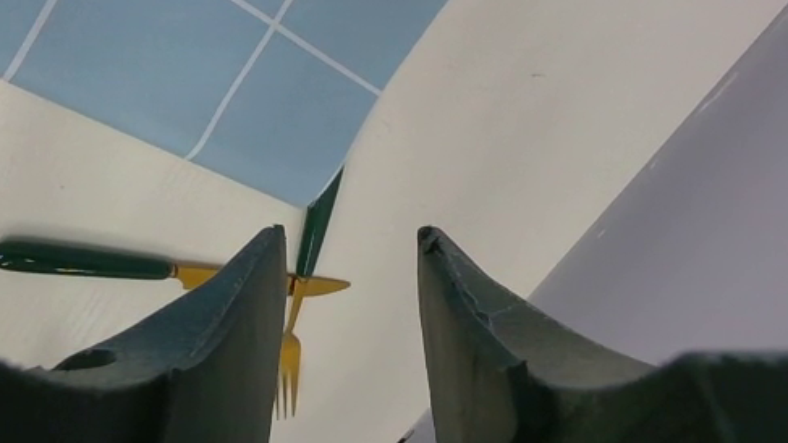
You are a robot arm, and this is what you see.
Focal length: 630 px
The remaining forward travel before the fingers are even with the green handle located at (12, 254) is 67 mm.
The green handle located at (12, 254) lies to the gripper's left.
